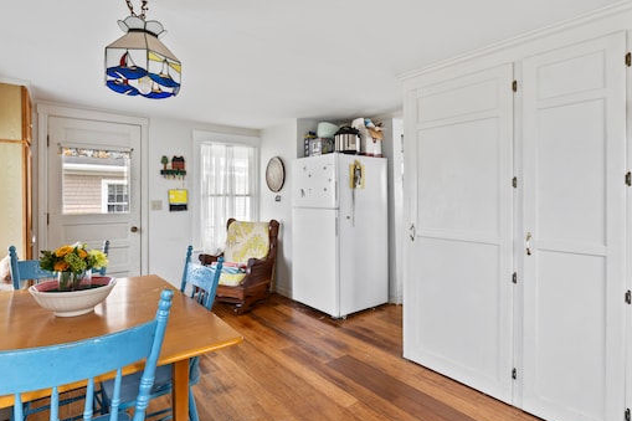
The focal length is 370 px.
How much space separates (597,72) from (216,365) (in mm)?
3009

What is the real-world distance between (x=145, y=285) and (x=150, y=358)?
117 cm

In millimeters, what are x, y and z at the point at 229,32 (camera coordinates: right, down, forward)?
(-502, -1027, 2093)

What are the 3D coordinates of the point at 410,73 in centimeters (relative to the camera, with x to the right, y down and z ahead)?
(71, -103, 274)

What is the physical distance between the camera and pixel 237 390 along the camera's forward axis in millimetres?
2419

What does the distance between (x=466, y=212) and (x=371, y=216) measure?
1.59 meters

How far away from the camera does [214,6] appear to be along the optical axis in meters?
1.80

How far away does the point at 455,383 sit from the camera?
2.51 metres

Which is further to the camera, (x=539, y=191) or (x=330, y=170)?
(x=330, y=170)

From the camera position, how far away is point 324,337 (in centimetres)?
331

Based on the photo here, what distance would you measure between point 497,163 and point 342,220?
5.71 feet

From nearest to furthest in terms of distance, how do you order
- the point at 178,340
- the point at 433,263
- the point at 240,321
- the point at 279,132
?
the point at 178,340 → the point at 433,263 → the point at 240,321 → the point at 279,132

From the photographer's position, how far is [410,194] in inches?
110

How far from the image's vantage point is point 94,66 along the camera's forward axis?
262cm

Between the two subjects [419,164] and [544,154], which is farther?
[419,164]

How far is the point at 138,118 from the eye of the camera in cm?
412

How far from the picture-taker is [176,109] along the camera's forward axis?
3.91m

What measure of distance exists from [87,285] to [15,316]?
0.95 ft

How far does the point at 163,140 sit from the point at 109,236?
4.02 ft

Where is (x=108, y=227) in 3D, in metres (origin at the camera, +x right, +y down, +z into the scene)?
(-2.26, 0.19, 3.98)

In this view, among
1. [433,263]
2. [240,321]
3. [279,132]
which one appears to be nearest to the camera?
[433,263]

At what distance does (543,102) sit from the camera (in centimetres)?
205

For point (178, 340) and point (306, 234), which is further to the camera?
point (306, 234)
